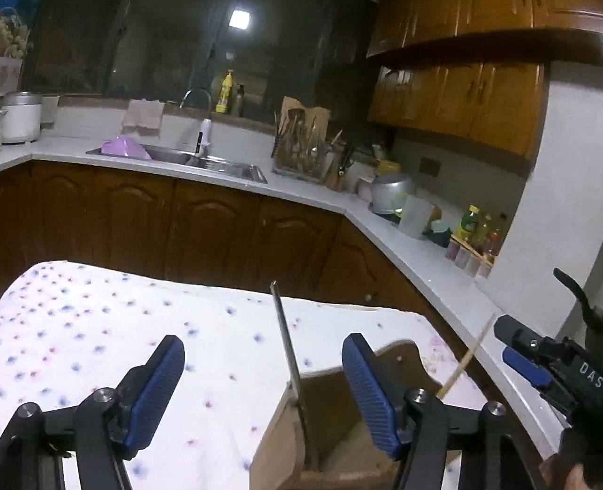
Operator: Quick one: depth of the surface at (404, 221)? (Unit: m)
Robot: 1.18
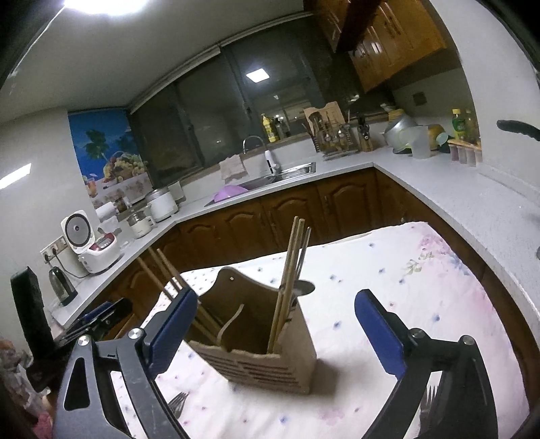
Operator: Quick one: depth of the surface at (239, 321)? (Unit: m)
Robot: 0.23
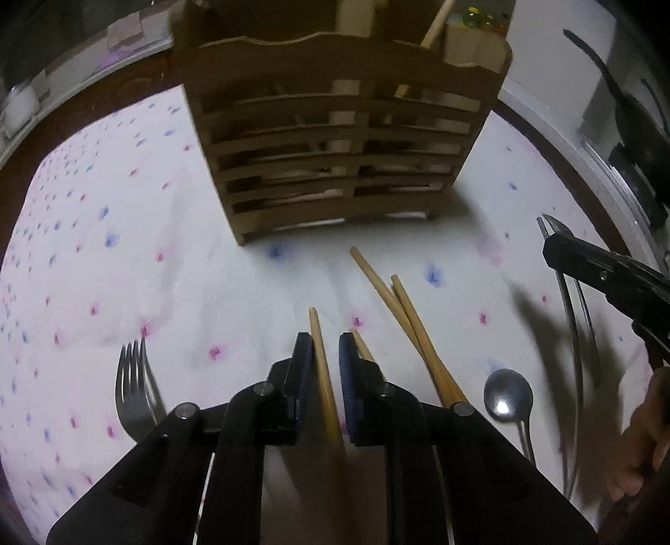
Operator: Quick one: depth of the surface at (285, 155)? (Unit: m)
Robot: 0.11
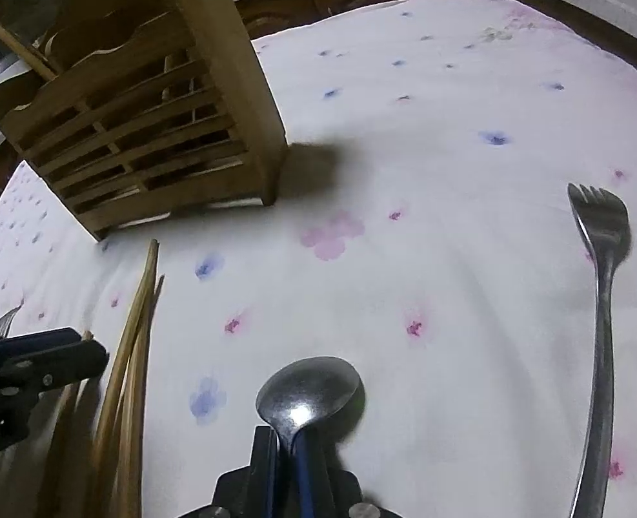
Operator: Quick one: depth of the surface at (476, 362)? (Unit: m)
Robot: 0.12
